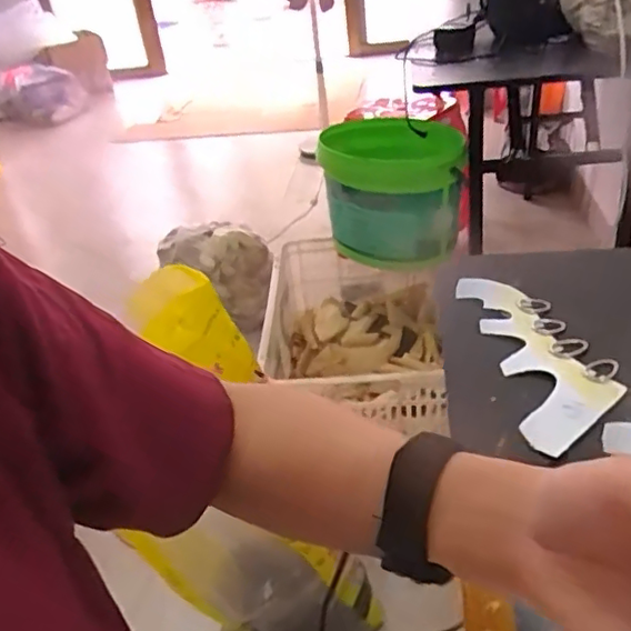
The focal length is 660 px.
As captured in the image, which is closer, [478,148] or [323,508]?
[323,508]

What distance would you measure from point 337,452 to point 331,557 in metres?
0.74

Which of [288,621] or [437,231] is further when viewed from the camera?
[437,231]

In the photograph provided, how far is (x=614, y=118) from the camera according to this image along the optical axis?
4.442 feet

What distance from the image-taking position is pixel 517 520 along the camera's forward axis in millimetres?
266

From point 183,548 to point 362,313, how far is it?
884 mm

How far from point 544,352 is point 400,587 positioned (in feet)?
3.25

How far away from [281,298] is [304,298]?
0.07 metres

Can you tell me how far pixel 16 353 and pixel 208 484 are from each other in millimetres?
125

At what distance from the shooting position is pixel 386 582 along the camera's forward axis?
1.39m

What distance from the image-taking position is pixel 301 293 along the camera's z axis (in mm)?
1781

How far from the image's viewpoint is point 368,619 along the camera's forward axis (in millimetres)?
1099

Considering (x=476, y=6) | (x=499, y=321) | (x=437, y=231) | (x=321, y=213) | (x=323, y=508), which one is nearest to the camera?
(x=323, y=508)

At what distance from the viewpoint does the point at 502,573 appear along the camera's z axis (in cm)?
26.5

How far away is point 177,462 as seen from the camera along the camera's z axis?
0.32 meters

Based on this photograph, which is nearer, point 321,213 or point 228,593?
point 228,593

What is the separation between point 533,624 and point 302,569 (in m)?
0.73

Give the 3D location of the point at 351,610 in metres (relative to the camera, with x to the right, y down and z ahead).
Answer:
(0.060, 0.492, 1.102)

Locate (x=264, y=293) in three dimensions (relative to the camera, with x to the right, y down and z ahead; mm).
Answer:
(-147, -63, 1922)

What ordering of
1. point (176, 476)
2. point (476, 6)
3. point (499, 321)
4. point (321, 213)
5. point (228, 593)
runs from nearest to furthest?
1. point (176, 476)
2. point (499, 321)
3. point (228, 593)
4. point (476, 6)
5. point (321, 213)

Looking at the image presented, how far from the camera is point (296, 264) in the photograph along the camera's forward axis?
1.77 m

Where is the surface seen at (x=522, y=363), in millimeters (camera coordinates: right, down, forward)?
(167, 39, 531)

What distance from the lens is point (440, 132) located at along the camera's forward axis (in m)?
1.57
